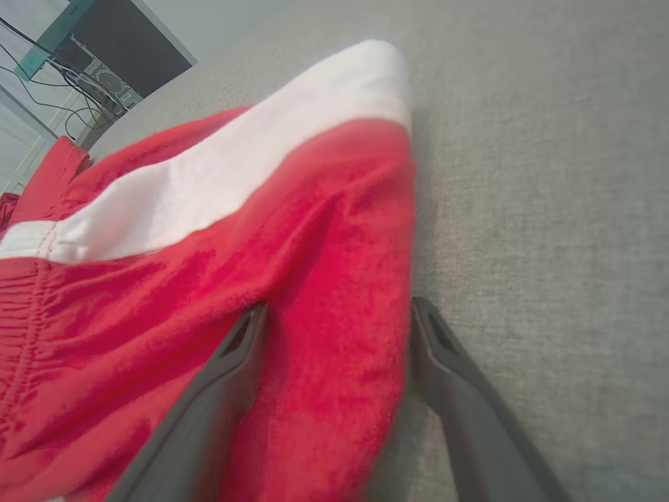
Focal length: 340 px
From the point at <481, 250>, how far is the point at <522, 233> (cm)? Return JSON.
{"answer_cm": 1.1}
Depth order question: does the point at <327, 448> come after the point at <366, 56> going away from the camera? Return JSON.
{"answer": false}
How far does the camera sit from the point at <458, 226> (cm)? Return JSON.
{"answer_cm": 9.8}
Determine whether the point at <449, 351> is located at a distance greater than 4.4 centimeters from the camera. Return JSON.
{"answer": true}
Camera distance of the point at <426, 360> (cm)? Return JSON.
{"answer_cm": 7.7}
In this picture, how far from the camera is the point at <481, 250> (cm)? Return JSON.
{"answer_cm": 9.1}
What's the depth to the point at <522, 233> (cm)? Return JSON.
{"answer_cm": 8.7}
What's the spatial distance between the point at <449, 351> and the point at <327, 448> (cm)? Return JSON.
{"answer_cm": 3.6}
